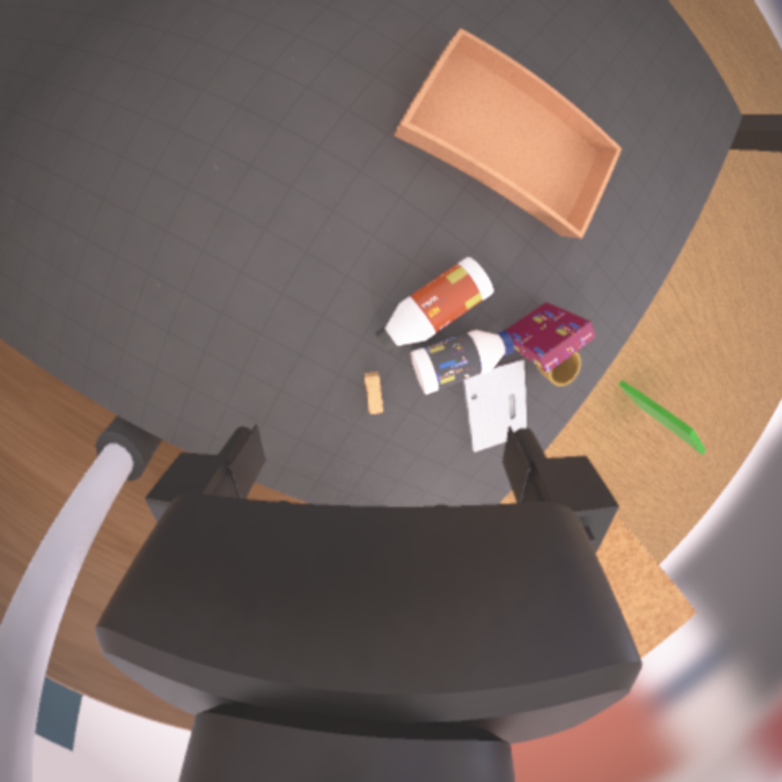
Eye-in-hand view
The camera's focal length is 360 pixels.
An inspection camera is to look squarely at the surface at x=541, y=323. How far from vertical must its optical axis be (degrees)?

90

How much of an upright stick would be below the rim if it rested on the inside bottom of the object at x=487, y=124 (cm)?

4

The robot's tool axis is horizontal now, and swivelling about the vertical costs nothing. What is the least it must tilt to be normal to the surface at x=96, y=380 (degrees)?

90

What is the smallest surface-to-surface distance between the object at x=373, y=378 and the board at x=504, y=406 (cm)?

11

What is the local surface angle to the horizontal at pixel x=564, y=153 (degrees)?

0

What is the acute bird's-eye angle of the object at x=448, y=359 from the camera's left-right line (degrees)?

17

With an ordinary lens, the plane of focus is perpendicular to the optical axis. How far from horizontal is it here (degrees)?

28

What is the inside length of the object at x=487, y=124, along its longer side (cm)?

24

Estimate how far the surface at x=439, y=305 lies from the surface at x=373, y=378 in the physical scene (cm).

13

